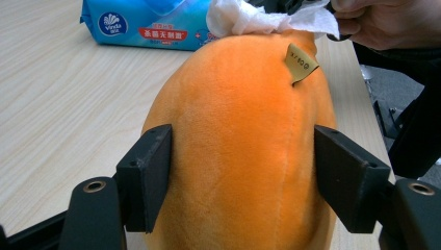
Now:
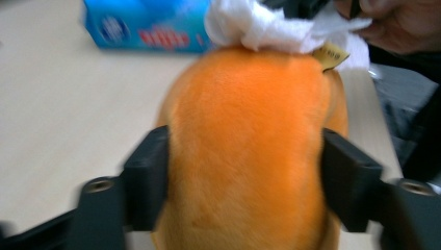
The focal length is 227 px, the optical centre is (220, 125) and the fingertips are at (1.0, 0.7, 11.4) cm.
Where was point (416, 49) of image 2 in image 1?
[391, 46]
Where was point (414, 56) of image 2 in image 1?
[392, 53]
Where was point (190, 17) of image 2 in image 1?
[189, 14]
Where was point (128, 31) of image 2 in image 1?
[128, 28]
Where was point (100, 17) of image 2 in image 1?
[100, 14]
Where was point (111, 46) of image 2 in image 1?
[111, 42]
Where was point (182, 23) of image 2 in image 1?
[181, 20]
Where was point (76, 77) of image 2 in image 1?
[77, 73]
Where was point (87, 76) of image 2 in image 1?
[88, 72]
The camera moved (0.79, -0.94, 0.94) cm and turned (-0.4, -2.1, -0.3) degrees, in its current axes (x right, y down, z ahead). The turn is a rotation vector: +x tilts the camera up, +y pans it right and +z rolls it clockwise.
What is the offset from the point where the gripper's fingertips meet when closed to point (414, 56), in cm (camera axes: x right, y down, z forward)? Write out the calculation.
Match in image 1: (392, 53)
Lens distortion: small
Without the rotation = (392, 53) rotated by (0.4, 2.1, 0.3) degrees = (406, 50)
Shift in x = 406 - 414 = -8 px, too small to triangulate
Depth by eye ≈ 19.9 cm
Right of the camera ≈ 17.2 cm
Down from the camera ≈ -6.1 cm
Offset = (right, down, depth) - fingertips = (17.2, -6.1, 19.9) - (1.0, 0.7, 11.4) = (16.2, -6.8, 8.5) cm
Would the fingertips close on that exact spot? no
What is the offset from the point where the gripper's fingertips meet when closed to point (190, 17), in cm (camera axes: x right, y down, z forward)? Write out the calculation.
Match in image 1: (189, 14)
Lens distortion: small
Without the rotation = (189, 14) rotated by (0.4, 2.1, 0.3) degrees = (198, 12)
Shift in x = 198 - 190 = 8 px, too small to triangulate
Depth by eye ≈ 26.9 cm
Right of the camera = (x - centre x) · depth / focal length = (190 - 220) · 26.9 / 227 = -3.6 cm
Down from the camera = (y - centre y) · depth / focal length = (17 - 125) · 26.9 / 227 = -12.8 cm
Offset = (right, down, depth) - fingertips = (-3.6, -12.8, 26.9) - (1.0, 0.7, 11.4) = (-4.6, -13.5, 15.5) cm
Would the fingertips close on that exact spot? no
